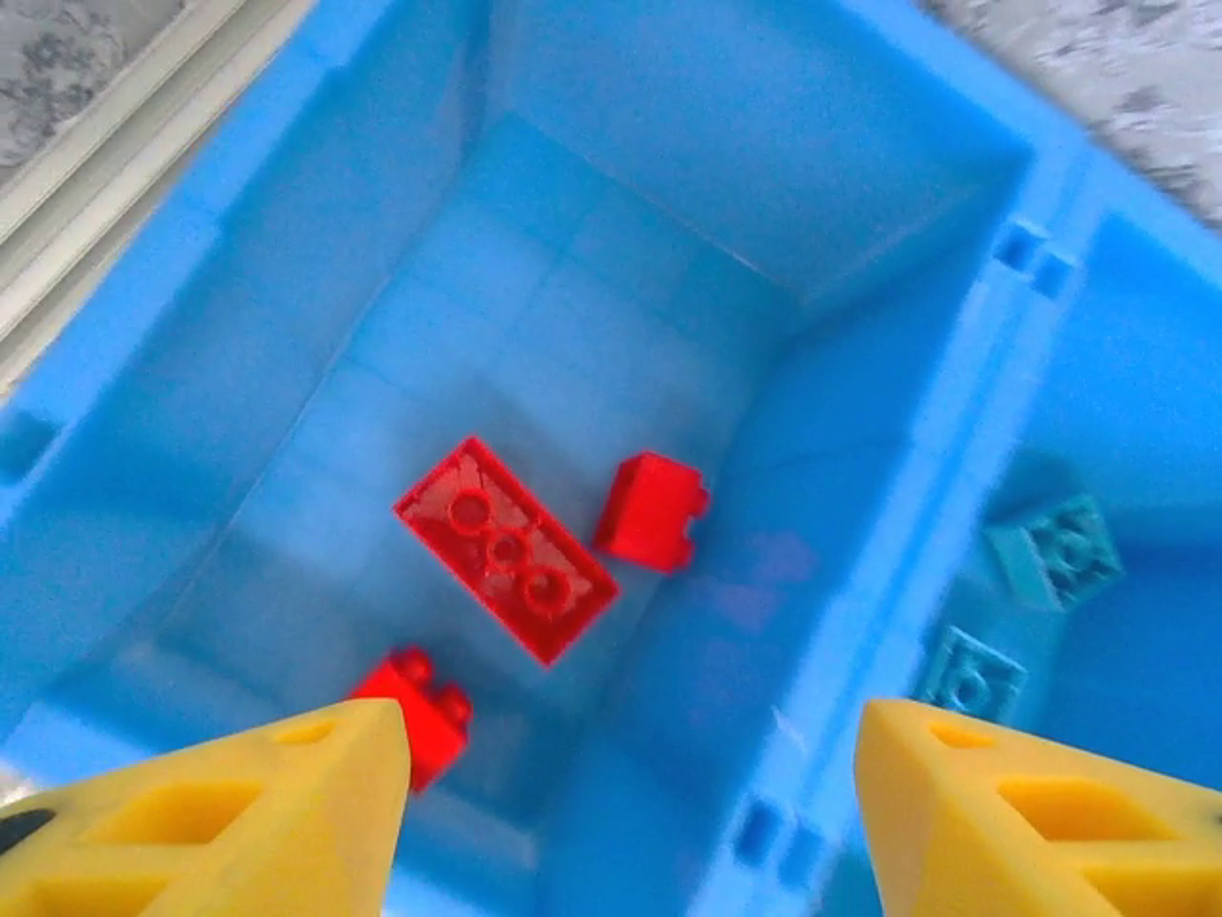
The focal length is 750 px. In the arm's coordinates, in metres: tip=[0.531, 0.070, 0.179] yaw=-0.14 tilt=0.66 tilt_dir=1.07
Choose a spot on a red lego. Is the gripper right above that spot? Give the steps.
Red lego: pixel (531, 574)
Spot straight below the gripper: (506, 646)
Offset right in the image ≈ 0.004 m
Offset up in the image ≈ 0.023 m
Image right, in the arm's axes = (cos(yaw), sin(yaw)) = (cos(-0.14), sin(-0.14)) = (0.990, -0.140)
Image up, in the arm's axes = (-sin(yaw), cos(yaw)) = (0.140, 0.990)
Move = offset right × image right + offset up × image up = 0.004 × (0.990, -0.140) + 0.023 × (0.140, 0.990) = (0.007, 0.022) m
New position = tip + move = (0.531, 0.070) + (0.007, 0.022) = (0.538, 0.092) m
Length of the move = √(0.007² + 0.022²) = 0.023 m
Lined up (within 0.02 m)? 0.023 ≥ 0.02, so no
